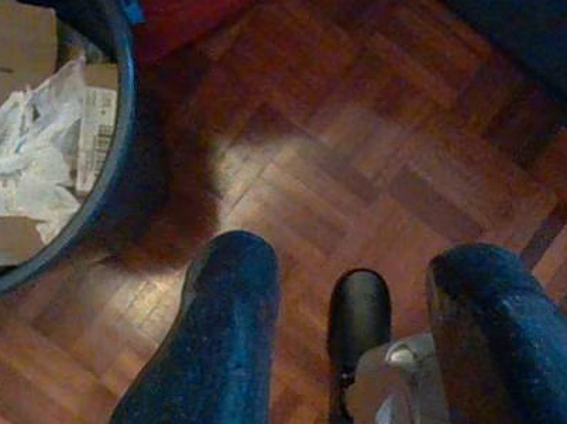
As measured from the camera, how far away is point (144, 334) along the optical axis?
0.677m

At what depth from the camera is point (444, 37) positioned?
69.1cm

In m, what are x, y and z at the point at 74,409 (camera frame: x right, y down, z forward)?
(-0.245, 0.232, 0.672)

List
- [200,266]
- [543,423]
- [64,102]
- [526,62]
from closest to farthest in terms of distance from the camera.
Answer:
1. [543,423]
2. [200,266]
3. [64,102]
4. [526,62]

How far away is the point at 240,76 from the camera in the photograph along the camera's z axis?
2.277 ft

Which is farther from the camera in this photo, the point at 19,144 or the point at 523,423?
the point at 19,144

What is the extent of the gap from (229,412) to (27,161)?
22.06 inches

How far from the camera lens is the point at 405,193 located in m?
0.679

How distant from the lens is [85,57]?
1.872 feet

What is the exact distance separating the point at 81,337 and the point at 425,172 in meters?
0.451

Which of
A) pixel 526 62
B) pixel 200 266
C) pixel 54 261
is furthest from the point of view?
pixel 526 62

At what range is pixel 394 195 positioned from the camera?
67.9 centimetres

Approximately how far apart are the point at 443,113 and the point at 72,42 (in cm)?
41.5

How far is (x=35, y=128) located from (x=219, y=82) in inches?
8.76

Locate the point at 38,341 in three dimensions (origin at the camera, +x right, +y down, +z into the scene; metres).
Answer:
(-0.287, 0.153, 0.680)

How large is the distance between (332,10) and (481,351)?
0.674 m

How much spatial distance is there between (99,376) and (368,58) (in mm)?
495

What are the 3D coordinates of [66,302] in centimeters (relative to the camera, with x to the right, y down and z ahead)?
(-25.5, 10.7, 68.3)

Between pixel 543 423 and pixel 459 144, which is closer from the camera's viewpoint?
pixel 543 423

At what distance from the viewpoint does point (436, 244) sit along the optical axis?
2.210 ft

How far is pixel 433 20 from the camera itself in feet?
2.273

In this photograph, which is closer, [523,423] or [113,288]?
[523,423]

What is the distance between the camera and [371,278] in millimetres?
653
